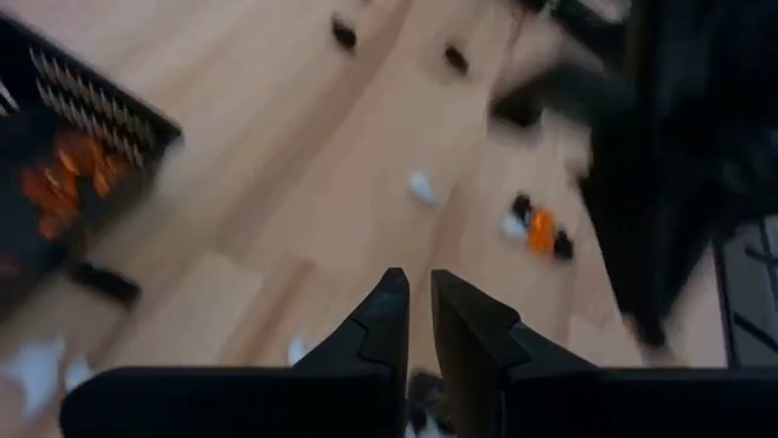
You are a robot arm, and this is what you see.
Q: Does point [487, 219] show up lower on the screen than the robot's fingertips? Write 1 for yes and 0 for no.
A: 0
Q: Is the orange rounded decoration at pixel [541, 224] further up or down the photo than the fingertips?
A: up
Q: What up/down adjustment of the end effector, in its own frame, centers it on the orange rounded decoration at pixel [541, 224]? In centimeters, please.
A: 6.7 down
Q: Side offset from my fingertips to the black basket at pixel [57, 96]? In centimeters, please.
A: 20.2 to the left
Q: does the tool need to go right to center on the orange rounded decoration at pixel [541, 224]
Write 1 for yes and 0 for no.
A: 1
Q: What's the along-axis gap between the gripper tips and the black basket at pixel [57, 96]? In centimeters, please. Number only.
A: 13.7
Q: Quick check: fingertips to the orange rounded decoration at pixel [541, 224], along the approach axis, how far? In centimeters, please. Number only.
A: 23.5
